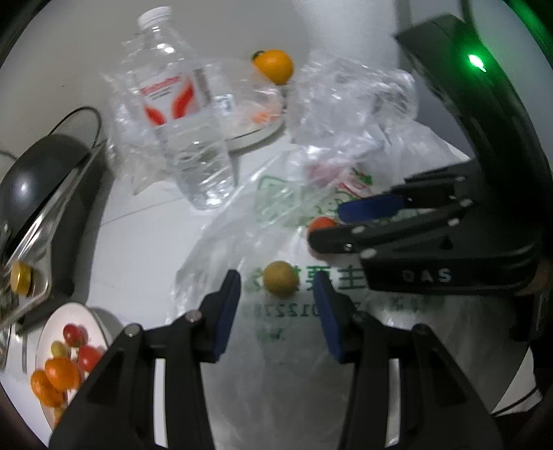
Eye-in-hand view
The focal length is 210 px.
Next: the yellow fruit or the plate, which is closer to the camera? the yellow fruit
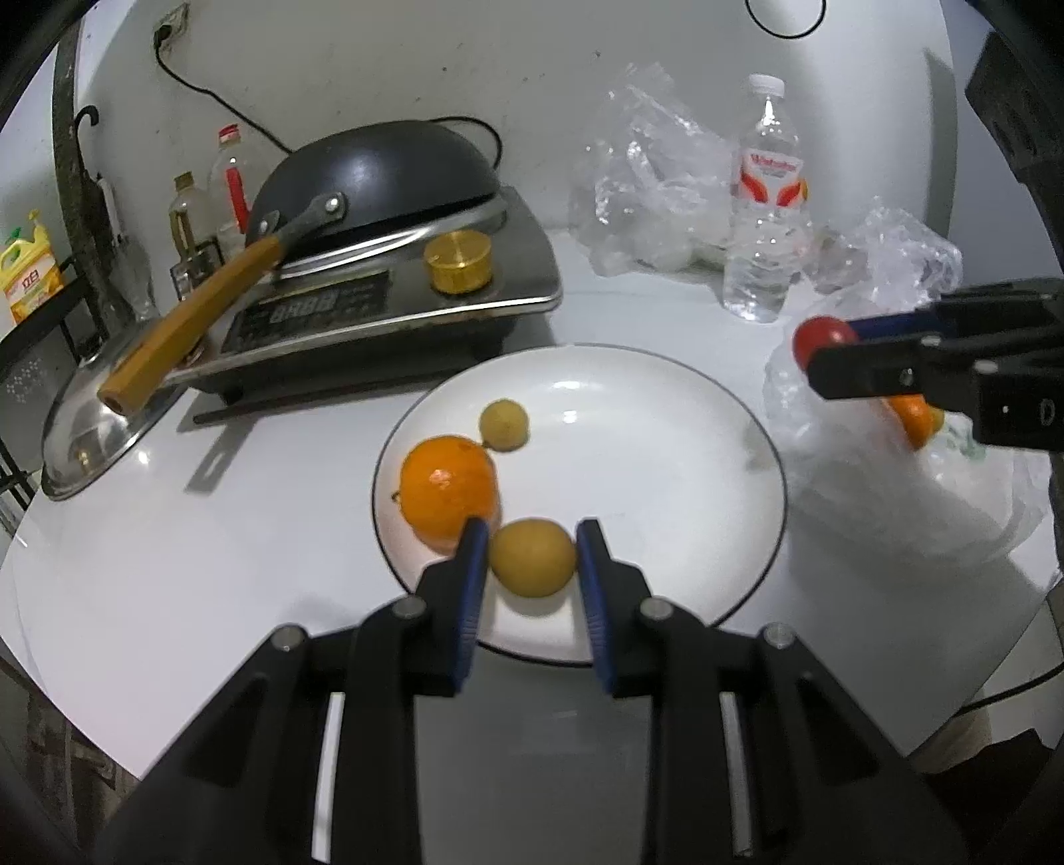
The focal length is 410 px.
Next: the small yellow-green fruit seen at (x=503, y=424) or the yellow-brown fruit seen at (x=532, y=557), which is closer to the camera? the yellow-brown fruit
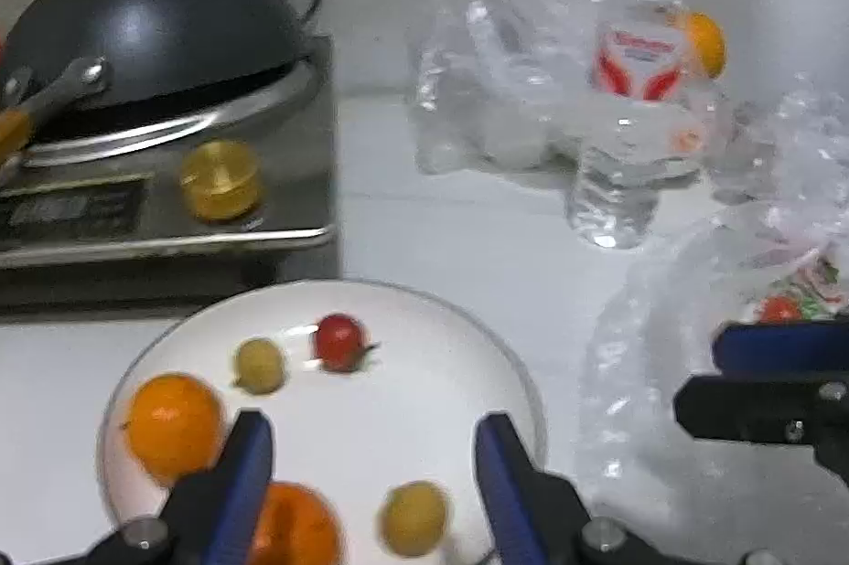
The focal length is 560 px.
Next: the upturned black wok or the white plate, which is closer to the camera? the white plate
